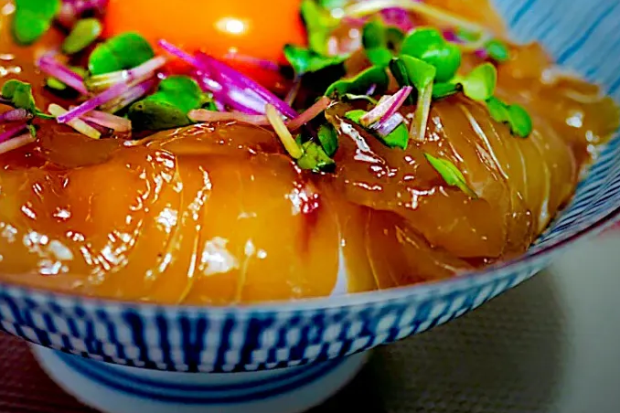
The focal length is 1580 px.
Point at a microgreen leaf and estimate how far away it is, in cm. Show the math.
Pixel: (169, 104)
Edge pixels: (131, 121), (201, 90)
Size in the image = √((201 - 131)² + (121 - 90)²) = 77 px
Actual size ≈ 1.4 cm
Distance from the camera = focal length × actual size / size in the image = 1580 × 1.4 / 77 = 28.7 cm
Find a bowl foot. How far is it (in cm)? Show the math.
Pixel: (197, 392)
Edge pixels: (49, 377), (348, 380)
Size in the image = √((348 - 49)² + (380 - 377)²) = 299 px
Actual size ≈ 5.3 cm
Distance from the camera = focal length × actual size / size in the image = 1580 × 5.3 / 299 = 28.0 cm
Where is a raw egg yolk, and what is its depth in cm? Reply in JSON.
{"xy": [208, 5], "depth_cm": 32.0}
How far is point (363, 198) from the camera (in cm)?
27.0
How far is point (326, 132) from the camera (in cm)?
28.0
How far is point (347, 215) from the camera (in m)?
0.27
